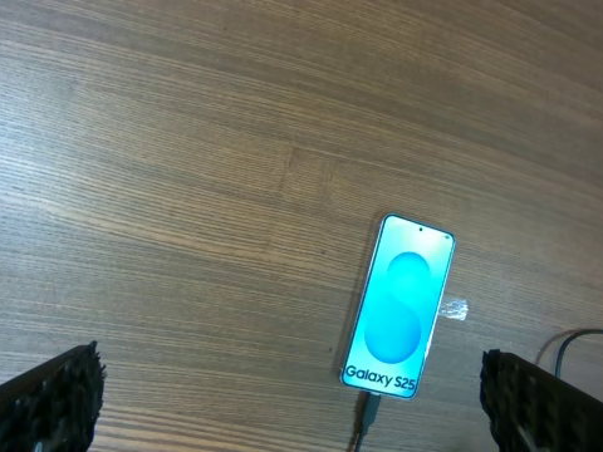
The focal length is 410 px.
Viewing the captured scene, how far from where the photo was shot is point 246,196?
320mm

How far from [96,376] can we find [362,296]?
26.4 centimetres

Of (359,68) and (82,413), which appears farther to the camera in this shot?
(359,68)

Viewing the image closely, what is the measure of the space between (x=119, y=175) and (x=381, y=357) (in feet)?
0.821

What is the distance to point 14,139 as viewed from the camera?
0.281 metres

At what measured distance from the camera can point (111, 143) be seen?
29.7 centimetres

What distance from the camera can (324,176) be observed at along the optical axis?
0.336 meters

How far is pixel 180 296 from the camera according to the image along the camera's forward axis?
306 millimetres

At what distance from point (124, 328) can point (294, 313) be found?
128mm

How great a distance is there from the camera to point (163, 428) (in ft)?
0.988

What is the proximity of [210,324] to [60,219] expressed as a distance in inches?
5.18

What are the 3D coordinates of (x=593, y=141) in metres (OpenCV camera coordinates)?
(0.294, -0.085, 0.407)

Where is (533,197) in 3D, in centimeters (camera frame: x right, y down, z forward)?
(22.1, -2.7, 38.7)

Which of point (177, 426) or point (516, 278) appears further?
point (516, 278)

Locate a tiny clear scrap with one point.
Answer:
(454, 309)

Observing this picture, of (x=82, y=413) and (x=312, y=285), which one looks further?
(x=312, y=285)

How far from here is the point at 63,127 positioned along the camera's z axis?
289 mm

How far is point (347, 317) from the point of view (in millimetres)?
339
